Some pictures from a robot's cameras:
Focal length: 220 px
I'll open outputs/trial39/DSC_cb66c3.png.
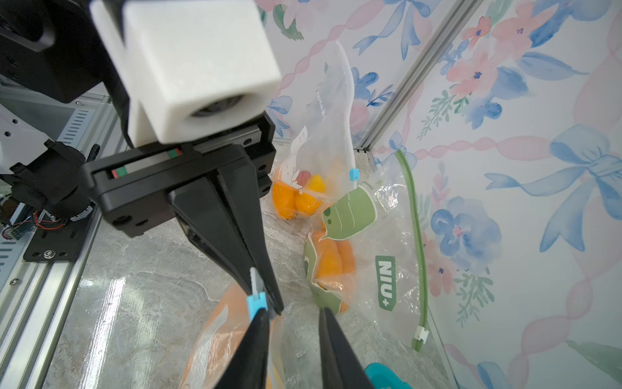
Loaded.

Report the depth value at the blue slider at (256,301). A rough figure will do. ~105 millimetres
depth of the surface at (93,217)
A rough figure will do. ~427 millimetres
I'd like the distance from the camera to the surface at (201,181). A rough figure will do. ~110 millimetres
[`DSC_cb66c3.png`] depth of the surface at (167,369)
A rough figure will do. ~346 millimetres
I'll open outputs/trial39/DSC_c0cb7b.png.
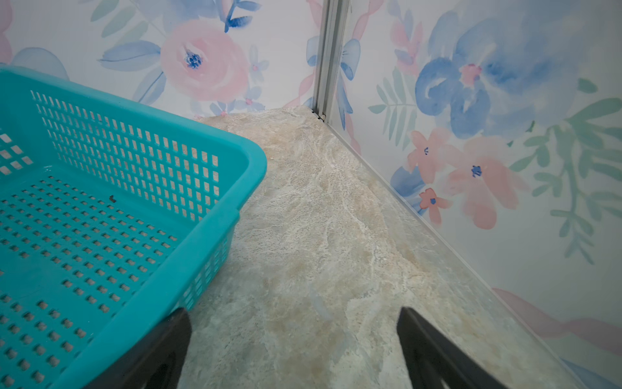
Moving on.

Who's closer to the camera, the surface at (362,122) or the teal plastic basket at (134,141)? The teal plastic basket at (134,141)
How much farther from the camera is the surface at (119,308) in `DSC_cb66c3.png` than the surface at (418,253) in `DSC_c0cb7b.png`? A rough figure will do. 132 millimetres
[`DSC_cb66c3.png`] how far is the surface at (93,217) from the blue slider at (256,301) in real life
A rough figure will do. ~498 millimetres
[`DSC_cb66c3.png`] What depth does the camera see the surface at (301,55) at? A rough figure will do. ~549 millimetres
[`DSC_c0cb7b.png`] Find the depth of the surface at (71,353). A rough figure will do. ~158 millimetres
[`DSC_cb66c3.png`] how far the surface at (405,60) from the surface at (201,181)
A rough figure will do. ~680 millimetres
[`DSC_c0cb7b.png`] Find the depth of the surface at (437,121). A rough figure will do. ~274 millimetres
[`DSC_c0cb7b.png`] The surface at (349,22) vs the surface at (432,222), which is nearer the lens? The surface at (432,222)
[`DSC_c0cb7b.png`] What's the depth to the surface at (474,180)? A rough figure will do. ~249 millimetres
